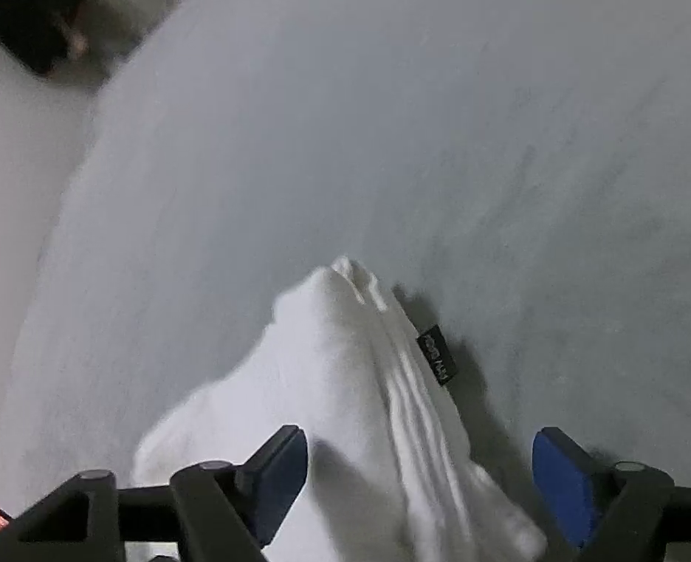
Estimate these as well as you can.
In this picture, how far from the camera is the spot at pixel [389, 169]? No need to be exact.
0.29m
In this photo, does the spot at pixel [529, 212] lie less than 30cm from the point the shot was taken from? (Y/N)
Y
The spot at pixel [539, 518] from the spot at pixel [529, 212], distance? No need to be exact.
0.12m
